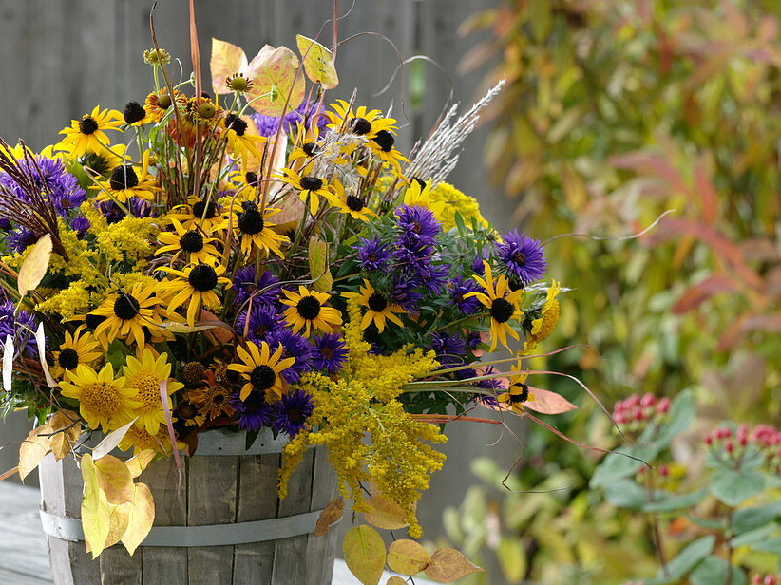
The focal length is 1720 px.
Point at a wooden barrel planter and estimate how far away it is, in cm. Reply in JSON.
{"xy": [199, 581], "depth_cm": 144.2}
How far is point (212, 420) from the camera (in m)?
1.39
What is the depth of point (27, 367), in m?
1.38
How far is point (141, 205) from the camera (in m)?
1.42
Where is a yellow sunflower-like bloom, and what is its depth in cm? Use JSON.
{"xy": [149, 386], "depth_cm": 134.2}
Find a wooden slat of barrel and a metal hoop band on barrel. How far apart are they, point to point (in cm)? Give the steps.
Wooden slat of barrel: at (210, 571), depth: about 144.1 cm
Metal hoop band on barrel: at (198, 531), depth: about 142.9 cm
Difference across the image: about 3.6 cm
Depth difference = 144.1 - 142.9 = 1.2 cm
Distance = sqrt(difference across the image^2 + depth difference^2) = sqrt(3.6^2 + 1.2^2) = 3.8 cm
